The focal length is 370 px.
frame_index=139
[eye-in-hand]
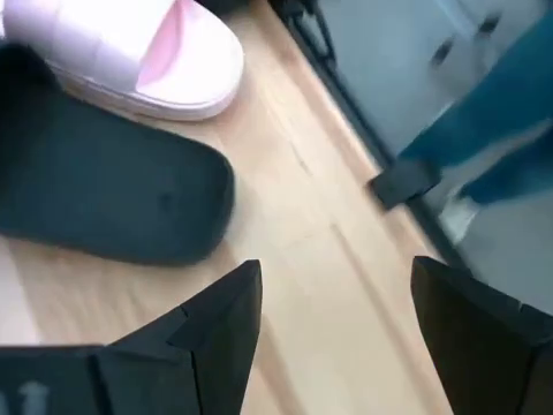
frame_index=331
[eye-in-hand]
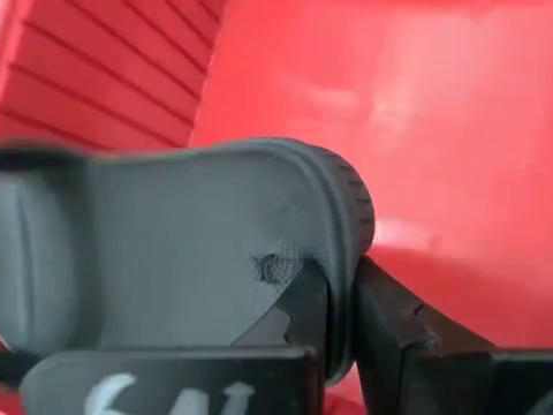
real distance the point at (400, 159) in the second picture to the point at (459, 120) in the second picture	61 mm
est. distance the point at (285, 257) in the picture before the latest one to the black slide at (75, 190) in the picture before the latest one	124 mm
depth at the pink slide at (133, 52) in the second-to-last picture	218 mm
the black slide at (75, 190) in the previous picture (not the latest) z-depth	213 mm
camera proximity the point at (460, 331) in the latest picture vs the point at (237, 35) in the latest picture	the point at (460, 331) in the latest picture
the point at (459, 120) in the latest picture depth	317 mm
